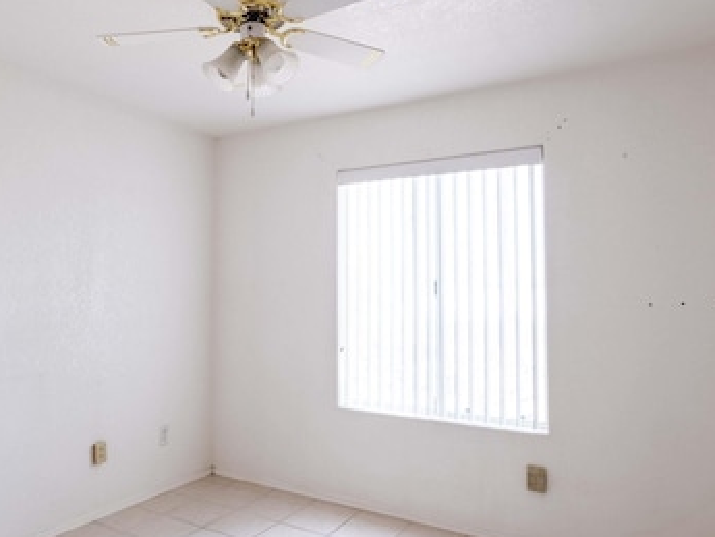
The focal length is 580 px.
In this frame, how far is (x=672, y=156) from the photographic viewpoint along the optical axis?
3.04 metres

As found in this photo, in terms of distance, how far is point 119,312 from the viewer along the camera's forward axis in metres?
3.38

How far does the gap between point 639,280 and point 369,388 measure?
1577 mm

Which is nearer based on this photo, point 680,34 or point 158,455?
point 680,34

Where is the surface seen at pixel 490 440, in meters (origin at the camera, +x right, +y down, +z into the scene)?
(0.69, 0.93, 3.36)

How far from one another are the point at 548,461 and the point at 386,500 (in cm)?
96

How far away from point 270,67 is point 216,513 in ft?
8.67

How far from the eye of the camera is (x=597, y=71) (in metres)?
3.18

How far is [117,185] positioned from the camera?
3.35 metres

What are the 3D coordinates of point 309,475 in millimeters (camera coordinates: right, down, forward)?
(-334, 1349, 3824)

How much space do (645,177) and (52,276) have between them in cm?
305

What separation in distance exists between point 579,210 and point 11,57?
2.97 metres

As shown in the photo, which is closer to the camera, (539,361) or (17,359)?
(17,359)

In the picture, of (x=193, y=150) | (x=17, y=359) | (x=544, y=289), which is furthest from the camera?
(x=193, y=150)

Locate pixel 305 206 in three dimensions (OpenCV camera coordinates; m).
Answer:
(-0.37, -0.42, 3.90)

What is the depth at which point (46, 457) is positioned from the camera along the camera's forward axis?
9.50 ft

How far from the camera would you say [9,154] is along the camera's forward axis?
2.70 metres

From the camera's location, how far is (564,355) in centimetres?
322

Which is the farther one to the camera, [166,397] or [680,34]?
[166,397]

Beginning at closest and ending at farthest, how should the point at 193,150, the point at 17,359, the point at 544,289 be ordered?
1. the point at 17,359
2. the point at 544,289
3. the point at 193,150

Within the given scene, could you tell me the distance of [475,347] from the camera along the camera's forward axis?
342cm

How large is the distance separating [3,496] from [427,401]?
236 cm

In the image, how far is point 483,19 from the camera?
2538 millimetres
